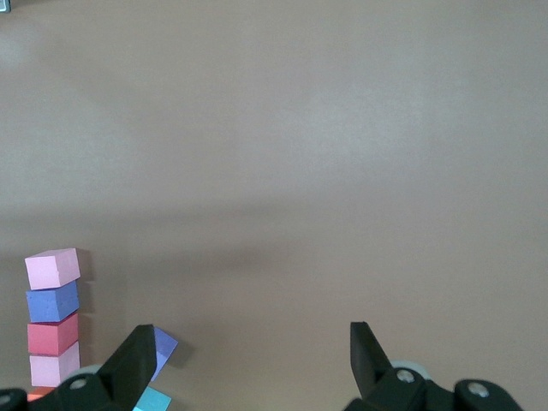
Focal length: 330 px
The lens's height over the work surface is 624 mm.
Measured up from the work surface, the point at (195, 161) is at 0 mm.
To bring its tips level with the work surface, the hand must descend 472 mm.
